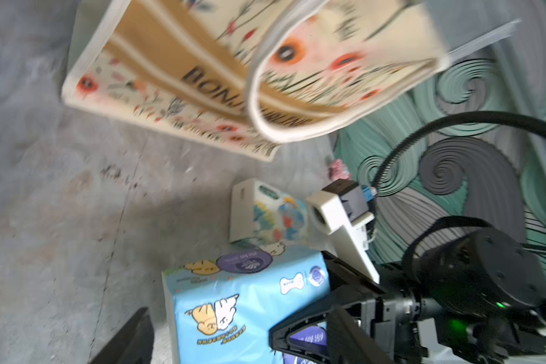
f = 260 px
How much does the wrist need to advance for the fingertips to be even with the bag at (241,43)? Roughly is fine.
7 inches
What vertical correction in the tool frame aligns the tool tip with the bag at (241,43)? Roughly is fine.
Up 3 inches
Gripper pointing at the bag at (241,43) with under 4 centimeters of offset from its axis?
Nope
